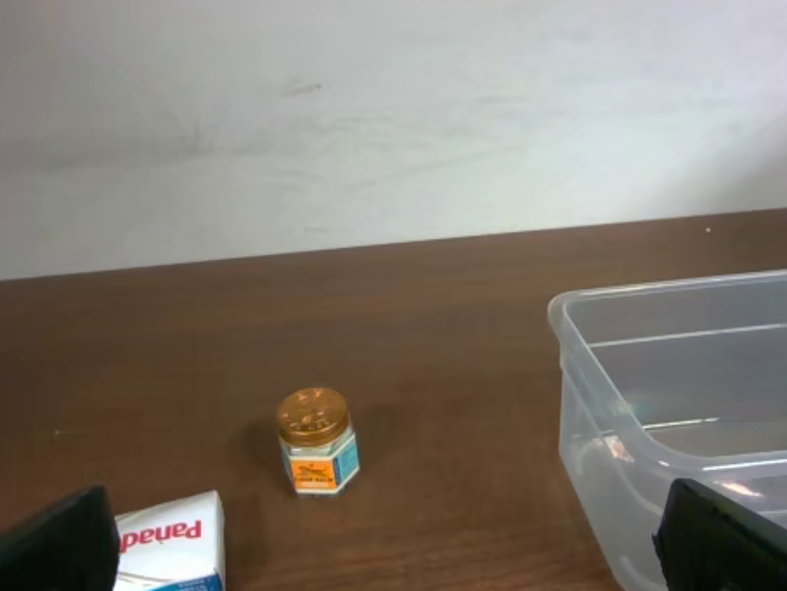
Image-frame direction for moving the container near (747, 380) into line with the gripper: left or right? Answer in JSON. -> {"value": "left"}
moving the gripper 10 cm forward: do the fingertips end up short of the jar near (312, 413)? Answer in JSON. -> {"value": true}
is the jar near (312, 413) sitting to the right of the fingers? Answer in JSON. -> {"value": false}
